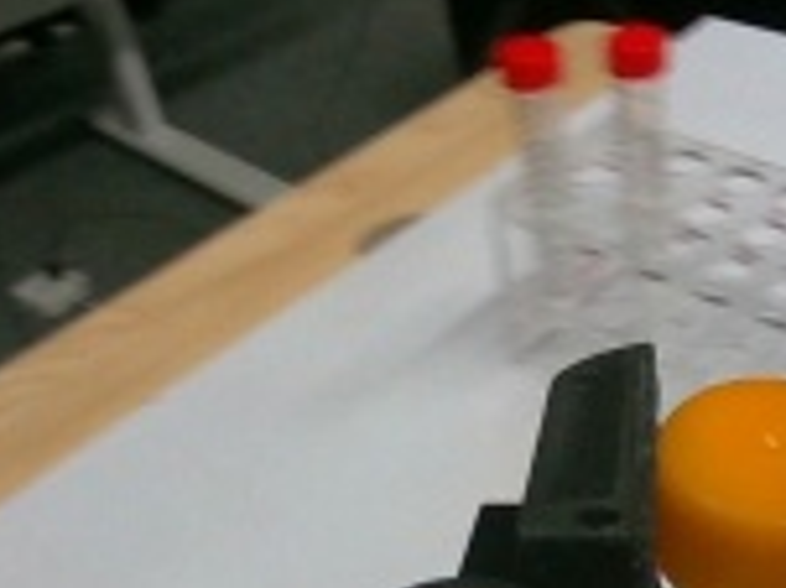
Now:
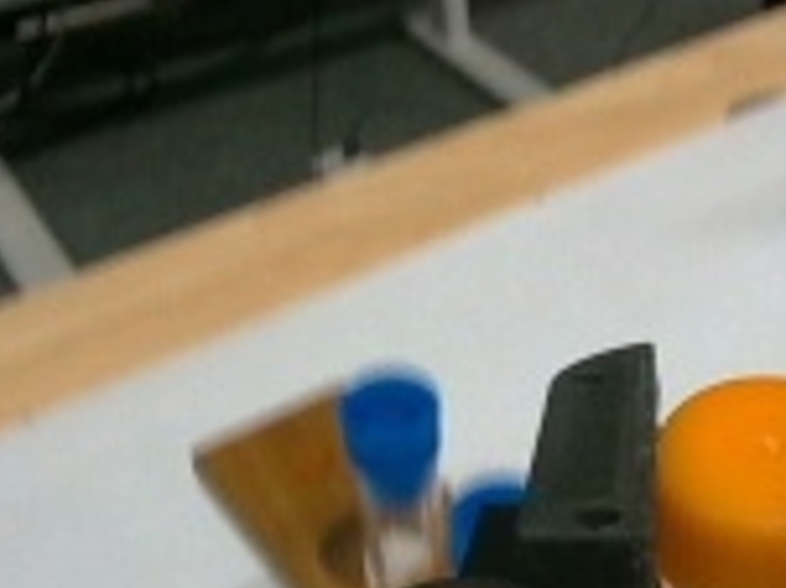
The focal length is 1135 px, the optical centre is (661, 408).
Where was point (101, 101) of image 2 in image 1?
out of view
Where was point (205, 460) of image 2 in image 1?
out of view
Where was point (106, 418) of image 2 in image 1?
out of view
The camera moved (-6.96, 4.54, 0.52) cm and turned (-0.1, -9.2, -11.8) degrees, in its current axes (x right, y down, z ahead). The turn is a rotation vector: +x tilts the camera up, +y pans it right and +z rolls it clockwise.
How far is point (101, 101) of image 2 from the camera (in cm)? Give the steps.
In image 1: out of view, so can't triangulate
Depth ≈ 178.0 cm
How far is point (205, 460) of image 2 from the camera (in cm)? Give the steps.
In image 1: out of view, so can't triangulate
Depth ≈ 22.2 cm
